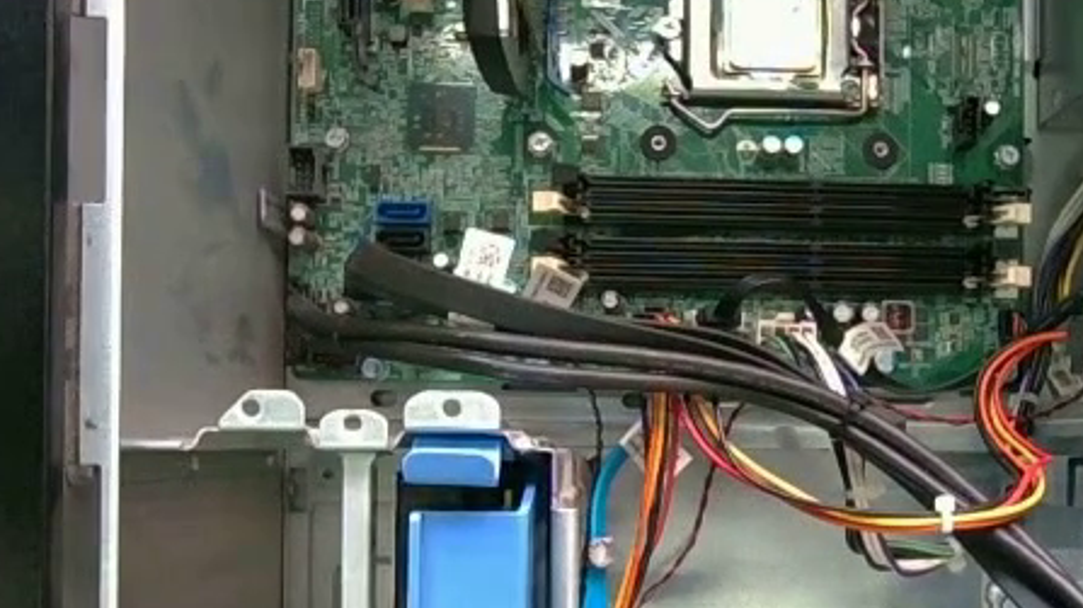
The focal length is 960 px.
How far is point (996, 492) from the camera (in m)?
0.331
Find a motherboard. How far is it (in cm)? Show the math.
Position in the image: (650, 83)
Edges: (291, 117), (1023, 117)
Span in the image = 1023 - 291 = 732 px
Real span ≈ 24.5 cm
Distance = focal length · real span / span in the image = 960 · 24.5 / 732 = 32.1 cm
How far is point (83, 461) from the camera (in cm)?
16.1
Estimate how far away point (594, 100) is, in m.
0.316
